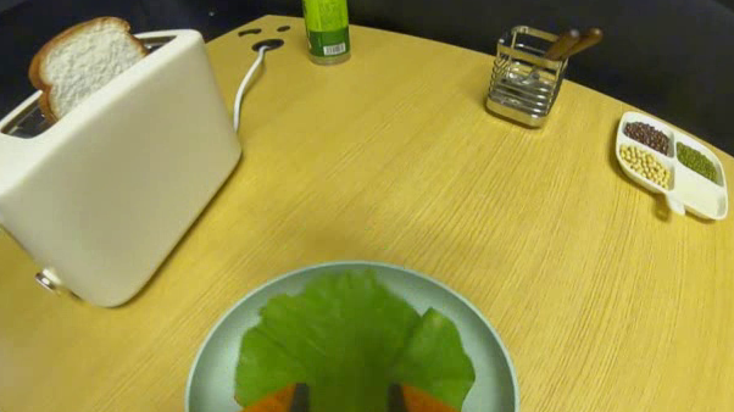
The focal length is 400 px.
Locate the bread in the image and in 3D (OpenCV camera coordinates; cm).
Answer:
(83, 62), at (-20.0, -12.4, 21.6)

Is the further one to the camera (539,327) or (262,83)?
(262,83)

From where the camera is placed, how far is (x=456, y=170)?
1.255ft

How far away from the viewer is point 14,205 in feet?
0.537

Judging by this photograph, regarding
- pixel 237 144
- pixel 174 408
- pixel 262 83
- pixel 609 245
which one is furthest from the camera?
pixel 262 83

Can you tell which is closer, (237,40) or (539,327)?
(539,327)

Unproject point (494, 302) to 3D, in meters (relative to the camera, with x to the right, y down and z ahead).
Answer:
(0.095, 0.081, 0.278)

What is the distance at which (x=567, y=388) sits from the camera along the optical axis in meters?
0.224

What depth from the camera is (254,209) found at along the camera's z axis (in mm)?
351

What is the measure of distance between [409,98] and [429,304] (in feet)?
1.057

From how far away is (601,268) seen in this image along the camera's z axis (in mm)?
293

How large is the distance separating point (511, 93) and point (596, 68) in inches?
9.18

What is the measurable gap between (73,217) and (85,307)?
0.431 feet

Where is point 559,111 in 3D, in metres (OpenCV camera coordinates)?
(0.245, -0.143, 0.459)

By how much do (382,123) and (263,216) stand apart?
185mm

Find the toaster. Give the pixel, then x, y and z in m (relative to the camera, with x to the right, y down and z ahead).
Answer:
[107, 172], at (-0.167, -0.029, 0.220)

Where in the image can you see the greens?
[351, 349]

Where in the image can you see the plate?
(498, 379)

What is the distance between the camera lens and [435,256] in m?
0.310

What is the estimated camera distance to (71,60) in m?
0.209

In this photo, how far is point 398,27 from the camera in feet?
2.151
